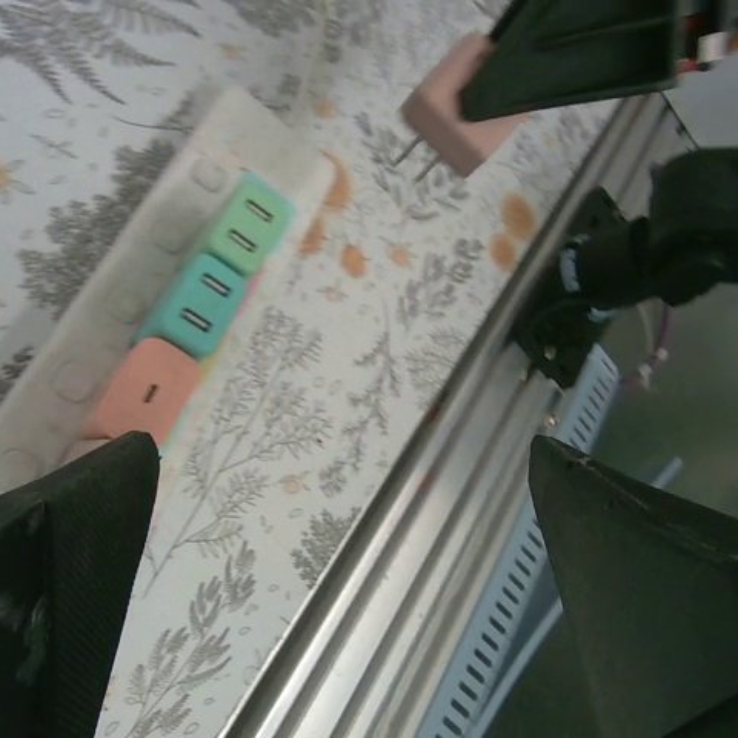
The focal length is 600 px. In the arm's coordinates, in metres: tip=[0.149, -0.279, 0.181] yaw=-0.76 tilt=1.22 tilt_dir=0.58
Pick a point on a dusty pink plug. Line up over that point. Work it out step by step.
Dusty pink plug: pixel (462, 145)
Spot straight below the gripper: (157, 492)
Error right in the image ≈ 0.081 m
Error up in the image ≈ 0.141 m
Image right, in the arm's axes = (cos(yaw), sin(yaw)) = (cos(-0.76), sin(-0.76)) = (0.725, -0.689)
Image up, in the arm's axes = (-sin(yaw), cos(yaw)) = (0.689, 0.725)
Move = error right × image right + error up × image up = 0.081 × (0.725, -0.689) + 0.141 × (0.689, 0.725) = (0.156, 0.046) m
New position = tip + move = (0.149, -0.279) + (0.156, 0.046) = (0.305, -0.233) m
Length of the move = √(0.156² + 0.046²) = 0.163 m
Lined up before the move (within 0.02 m)? 0.163 ≥ 0.02, so no
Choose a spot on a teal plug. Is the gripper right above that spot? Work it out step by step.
Teal plug: pixel (192, 315)
Spot straight below the gripper: (157, 492)
Error right in the image ≈ -0.013 m (measured in the arm's xy plane; from this camera angle, the point appears right of the landing spot)
Error up in the image ≈ 0.063 m
Image right, in the arm's axes = (cos(yaw), sin(yaw)) = (cos(-0.76), sin(-0.76)) = (0.725, -0.689)
Image up, in the arm's axes = (-sin(yaw), cos(yaw)) = (0.689, 0.725)
Move = error right × image right + error up × image up = -0.013 × (0.725, -0.689) + 0.063 × (0.689, 0.725) = (0.034, 0.055) m
New position = tip + move = (0.149, -0.279) + (0.034, 0.055) = (0.183, -0.224) m
Length of the move = √(0.034² + 0.055²) = 0.065 m
Lined up (within 0.02 m)? 0.065 ≥ 0.02, so no
